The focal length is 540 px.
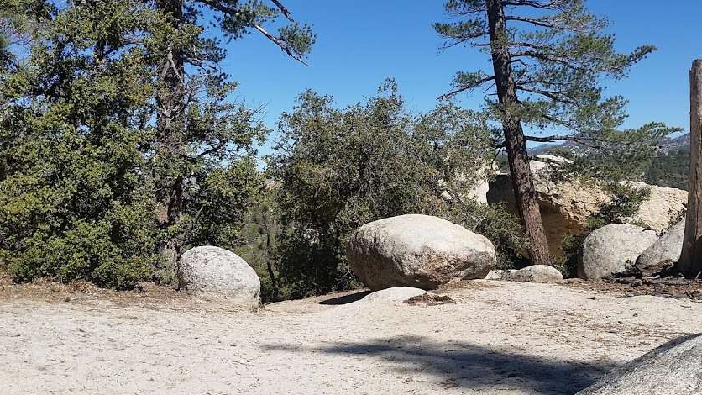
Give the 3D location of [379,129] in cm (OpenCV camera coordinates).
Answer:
(68, -163, 1294)

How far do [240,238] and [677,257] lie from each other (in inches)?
326

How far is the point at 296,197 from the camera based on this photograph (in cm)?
1375

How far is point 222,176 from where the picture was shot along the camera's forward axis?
1059 centimetres

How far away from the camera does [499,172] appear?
1464cm

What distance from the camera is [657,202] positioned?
16061 millimetres

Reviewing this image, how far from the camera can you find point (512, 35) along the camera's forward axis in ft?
43.1

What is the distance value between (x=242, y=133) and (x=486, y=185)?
326 inches

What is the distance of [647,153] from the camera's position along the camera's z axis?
12.4 metres

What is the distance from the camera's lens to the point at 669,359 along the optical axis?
1.69 metres

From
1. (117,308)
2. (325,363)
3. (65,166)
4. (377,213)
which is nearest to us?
(325,363)

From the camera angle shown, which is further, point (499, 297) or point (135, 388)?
point (499, 297)

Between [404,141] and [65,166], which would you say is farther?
[404,141]

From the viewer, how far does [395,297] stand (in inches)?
326

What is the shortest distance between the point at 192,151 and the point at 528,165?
317 inches

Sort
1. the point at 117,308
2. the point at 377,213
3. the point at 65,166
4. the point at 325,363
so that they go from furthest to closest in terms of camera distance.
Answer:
the point at 377,213 > the point at 65,166 > the point at 117,308 > the point at 325,363

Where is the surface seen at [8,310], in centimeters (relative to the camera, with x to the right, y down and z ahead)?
(-380, 126, 617)

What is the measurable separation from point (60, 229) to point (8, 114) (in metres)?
2.08

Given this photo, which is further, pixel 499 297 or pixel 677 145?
pixel 677 145

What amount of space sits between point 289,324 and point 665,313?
4.44m

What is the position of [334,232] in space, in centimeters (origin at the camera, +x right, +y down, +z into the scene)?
(-41, 89, 1388)

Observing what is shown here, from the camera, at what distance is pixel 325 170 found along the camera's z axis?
1274 centimetres

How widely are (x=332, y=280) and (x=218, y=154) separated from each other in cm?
501
